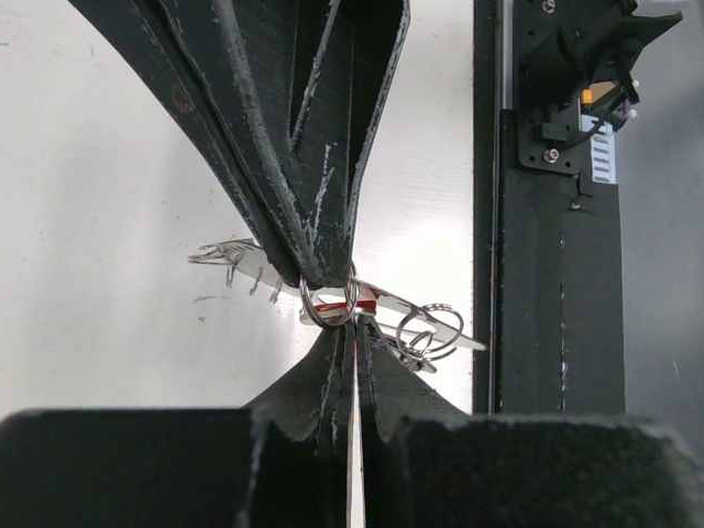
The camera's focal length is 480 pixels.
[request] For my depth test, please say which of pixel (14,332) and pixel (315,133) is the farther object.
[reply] pixel (14,332)
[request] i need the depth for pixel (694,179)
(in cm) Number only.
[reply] 50.3
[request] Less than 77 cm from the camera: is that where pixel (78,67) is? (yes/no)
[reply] yes
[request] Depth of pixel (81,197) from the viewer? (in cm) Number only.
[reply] 38.3
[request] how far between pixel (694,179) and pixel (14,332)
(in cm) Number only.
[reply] 65.3
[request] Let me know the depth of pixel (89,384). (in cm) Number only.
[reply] 35.9
